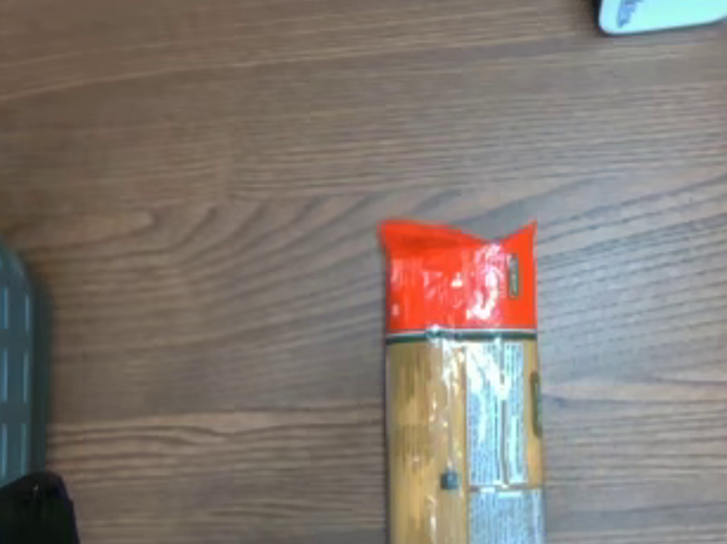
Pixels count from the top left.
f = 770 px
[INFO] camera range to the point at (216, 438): 0.46 m
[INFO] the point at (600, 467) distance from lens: 0.43 m
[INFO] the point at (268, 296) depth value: 0.47 m
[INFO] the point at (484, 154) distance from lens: 0.47 m
